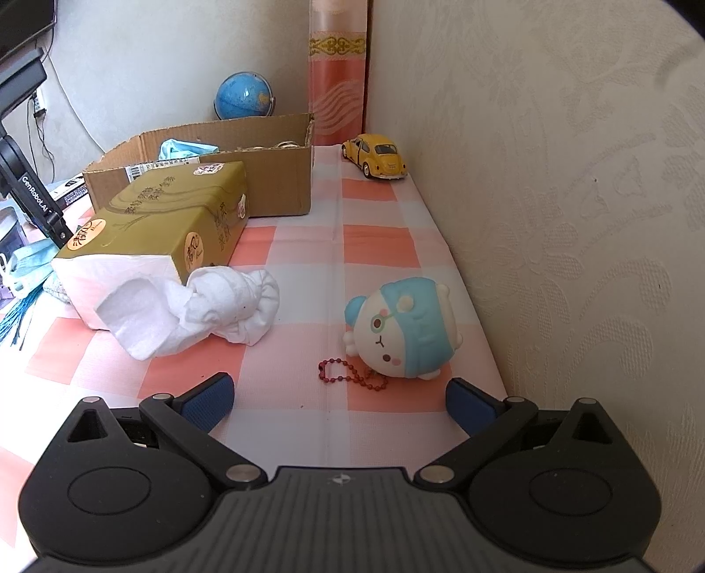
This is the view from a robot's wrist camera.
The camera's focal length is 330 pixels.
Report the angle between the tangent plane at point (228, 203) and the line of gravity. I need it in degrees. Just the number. 1
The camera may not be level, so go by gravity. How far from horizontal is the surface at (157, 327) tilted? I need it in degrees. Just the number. 46
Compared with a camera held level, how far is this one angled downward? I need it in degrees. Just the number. 39
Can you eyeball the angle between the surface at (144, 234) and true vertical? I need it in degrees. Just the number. 86
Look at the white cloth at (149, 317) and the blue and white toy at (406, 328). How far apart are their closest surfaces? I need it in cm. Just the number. 3.6
